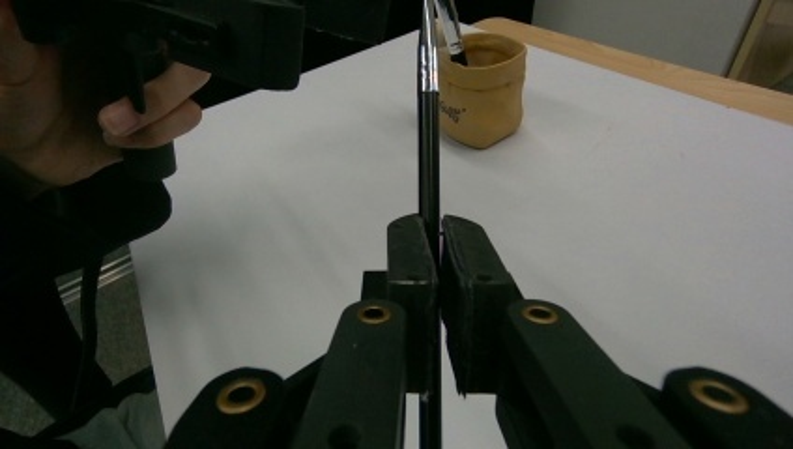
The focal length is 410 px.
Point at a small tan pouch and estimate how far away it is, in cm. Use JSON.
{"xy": [479, 85], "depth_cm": 32.9}
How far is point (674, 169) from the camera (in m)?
0.316
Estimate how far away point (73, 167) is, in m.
0.213
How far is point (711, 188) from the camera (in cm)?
29.6
